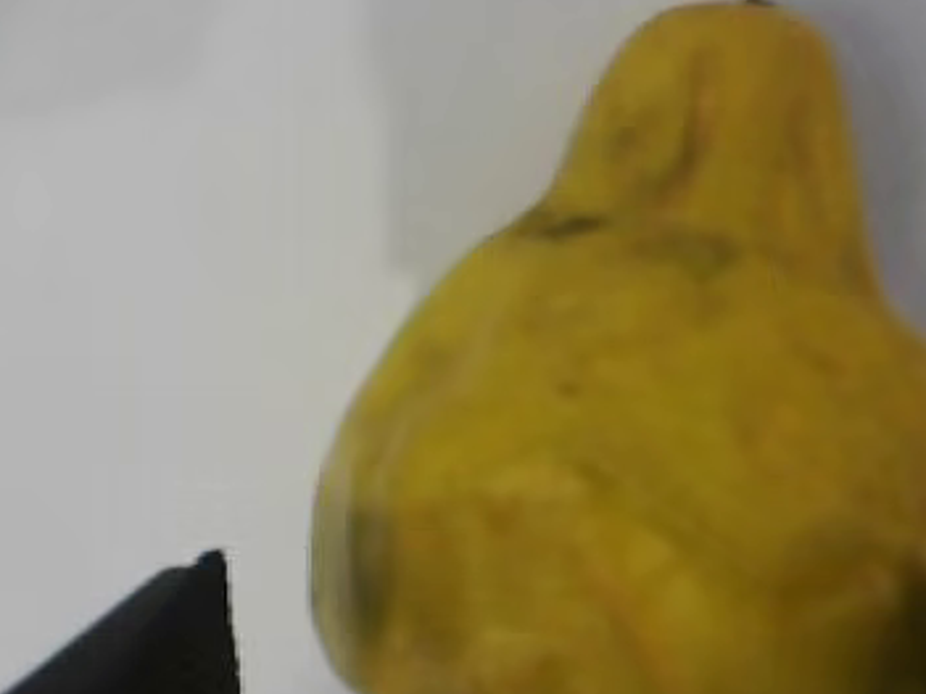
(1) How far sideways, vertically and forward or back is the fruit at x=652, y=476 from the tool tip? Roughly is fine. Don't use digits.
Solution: Zero centimetres right, two centimetres up and one centimetre back
